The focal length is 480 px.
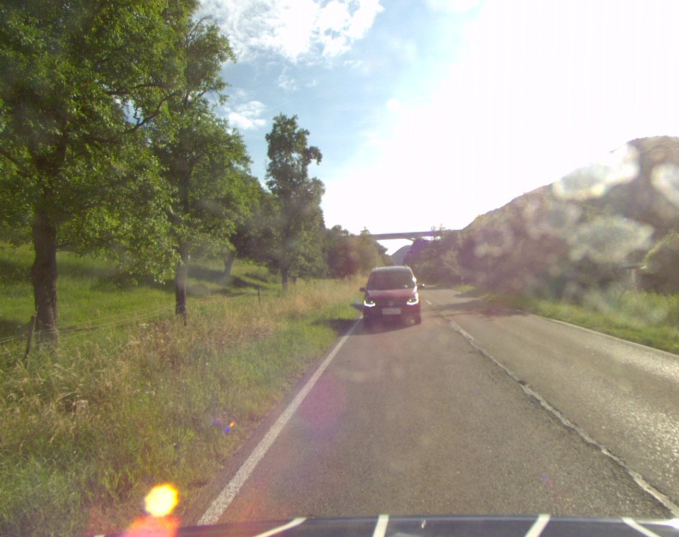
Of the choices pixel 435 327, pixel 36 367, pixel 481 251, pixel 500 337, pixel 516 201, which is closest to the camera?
pixel 36 367

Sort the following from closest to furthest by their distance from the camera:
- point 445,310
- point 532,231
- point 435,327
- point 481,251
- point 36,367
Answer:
point 36,367 → point 435,327 → point 445,310 → point 532,231 → point 481,251

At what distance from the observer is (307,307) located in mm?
15949

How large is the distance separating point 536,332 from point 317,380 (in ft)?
21.5

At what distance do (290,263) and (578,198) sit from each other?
16.6 metres

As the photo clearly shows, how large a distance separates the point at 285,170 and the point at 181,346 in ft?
60.3

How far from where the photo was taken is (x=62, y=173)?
7783 mm

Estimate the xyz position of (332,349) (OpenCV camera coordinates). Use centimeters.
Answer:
(-8, 187, 1101)

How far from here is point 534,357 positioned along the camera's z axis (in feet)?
27.6

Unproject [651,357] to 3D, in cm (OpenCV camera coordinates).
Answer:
(557, 158, 789)

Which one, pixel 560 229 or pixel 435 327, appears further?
pixel 560 229

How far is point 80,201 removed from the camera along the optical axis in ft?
25.1

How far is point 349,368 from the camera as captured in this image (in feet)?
28.2

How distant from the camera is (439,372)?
7695 mm

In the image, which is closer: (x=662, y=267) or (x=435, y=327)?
(x=435, y=327)

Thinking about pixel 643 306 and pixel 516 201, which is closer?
pixel 643 306

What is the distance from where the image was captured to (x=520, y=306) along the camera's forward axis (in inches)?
736

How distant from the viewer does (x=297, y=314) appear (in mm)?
15499

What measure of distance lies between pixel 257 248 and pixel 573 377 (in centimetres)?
2667

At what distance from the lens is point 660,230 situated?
46.7 meters

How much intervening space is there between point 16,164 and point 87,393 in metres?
4.21

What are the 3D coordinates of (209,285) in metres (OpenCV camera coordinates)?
(-6.12, 0.85, 23.77)

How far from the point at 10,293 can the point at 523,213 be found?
23.5 m
